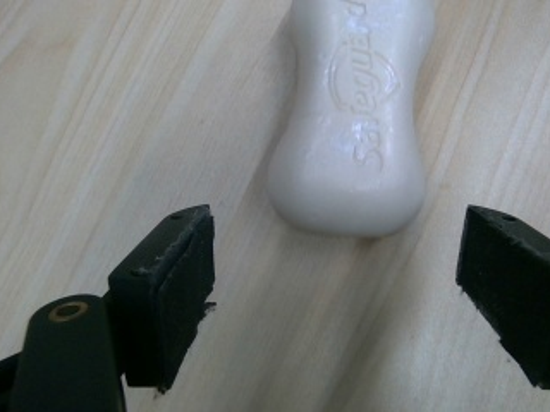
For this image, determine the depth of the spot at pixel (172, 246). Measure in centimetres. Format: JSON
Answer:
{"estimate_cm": 7.8}
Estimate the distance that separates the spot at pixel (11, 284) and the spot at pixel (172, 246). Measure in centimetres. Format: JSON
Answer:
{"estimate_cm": 10.9}
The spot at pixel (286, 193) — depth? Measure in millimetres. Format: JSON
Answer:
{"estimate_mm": 118}
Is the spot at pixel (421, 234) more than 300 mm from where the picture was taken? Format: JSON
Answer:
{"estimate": false}
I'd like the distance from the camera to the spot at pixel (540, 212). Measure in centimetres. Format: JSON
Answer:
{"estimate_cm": 13.3}
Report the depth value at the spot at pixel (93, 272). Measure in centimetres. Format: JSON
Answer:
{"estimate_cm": 14.6}
